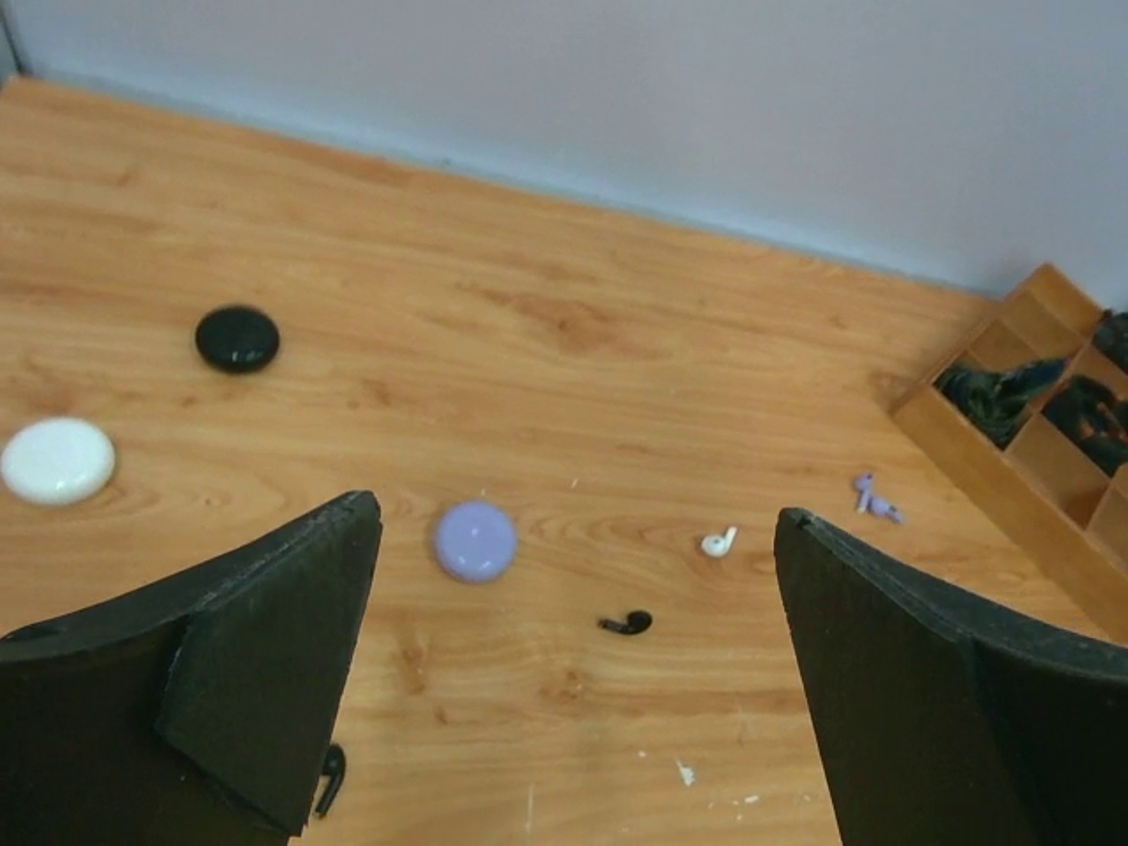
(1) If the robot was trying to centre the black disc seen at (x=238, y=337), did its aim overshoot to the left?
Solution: No.
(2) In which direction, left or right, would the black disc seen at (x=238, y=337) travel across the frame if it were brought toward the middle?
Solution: Right.
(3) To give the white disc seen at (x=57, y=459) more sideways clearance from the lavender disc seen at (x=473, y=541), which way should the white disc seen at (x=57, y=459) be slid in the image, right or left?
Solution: Left.
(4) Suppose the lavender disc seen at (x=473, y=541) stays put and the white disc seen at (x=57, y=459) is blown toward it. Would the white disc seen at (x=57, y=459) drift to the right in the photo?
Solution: Yes.
